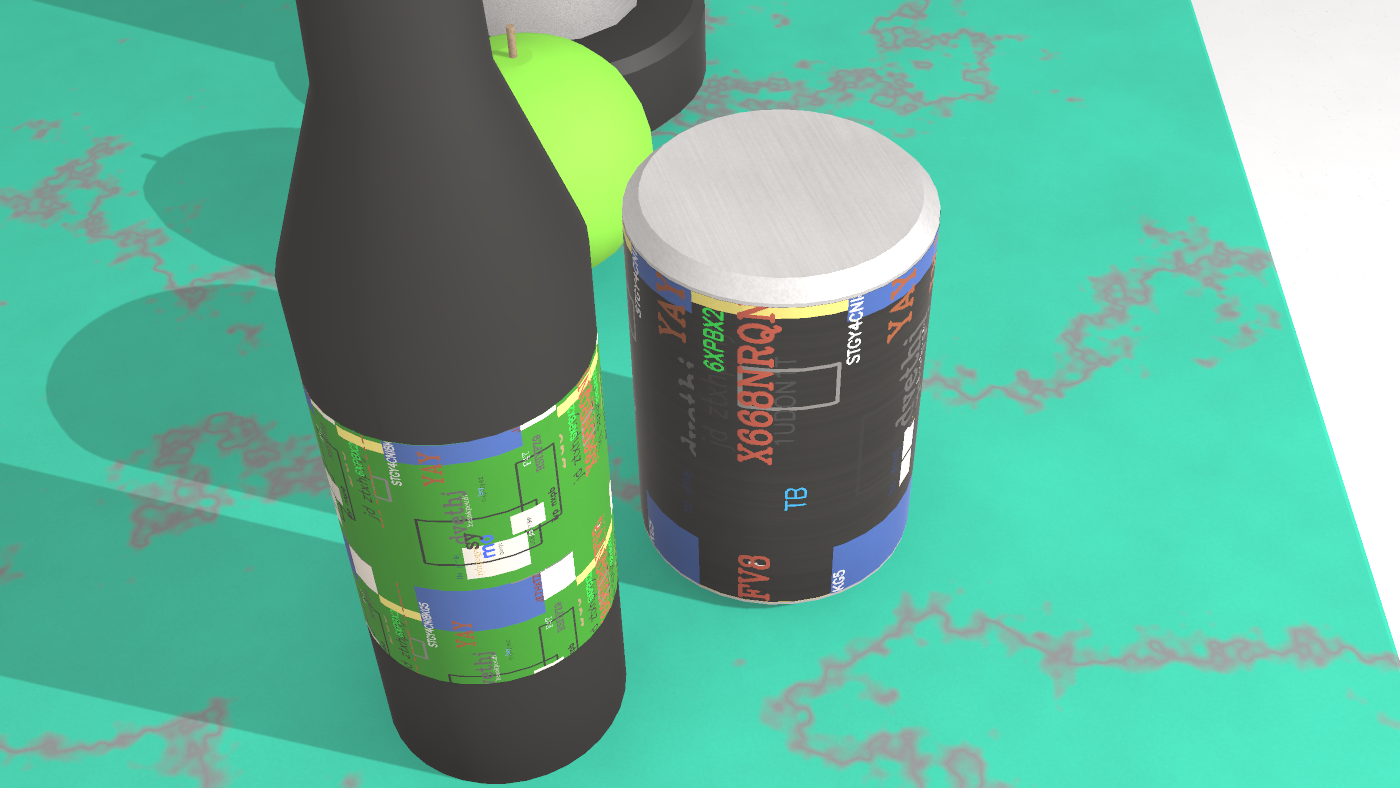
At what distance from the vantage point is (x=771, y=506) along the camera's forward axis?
0.376 metres

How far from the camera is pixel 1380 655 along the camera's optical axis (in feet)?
1.285

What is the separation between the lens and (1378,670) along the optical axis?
0.388m

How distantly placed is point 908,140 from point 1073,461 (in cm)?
16.7

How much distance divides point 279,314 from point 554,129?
115mm

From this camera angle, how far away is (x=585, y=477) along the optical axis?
31.9 cm

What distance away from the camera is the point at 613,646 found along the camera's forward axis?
366mm

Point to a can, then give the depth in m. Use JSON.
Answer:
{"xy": [778, 348], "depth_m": 0.341}

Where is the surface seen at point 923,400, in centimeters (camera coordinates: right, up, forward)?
(6.7, -0.2, 46.3)

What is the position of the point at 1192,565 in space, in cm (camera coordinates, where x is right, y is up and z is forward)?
(13.2, -4.6, 41.4)

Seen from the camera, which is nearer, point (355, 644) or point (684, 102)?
point (355, 644)

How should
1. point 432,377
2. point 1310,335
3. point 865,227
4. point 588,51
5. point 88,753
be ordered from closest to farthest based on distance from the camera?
point 432,377 → point 865,227 → point 88,753 → point 588,51 → point 1310,335

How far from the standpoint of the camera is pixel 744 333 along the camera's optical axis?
339 mm

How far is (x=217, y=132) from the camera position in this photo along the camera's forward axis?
1.888ft

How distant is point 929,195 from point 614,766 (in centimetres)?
15.5

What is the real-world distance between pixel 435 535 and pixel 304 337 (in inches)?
1.95

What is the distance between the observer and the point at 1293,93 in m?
1.725

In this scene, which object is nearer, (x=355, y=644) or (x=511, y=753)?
(x=511, y=753)
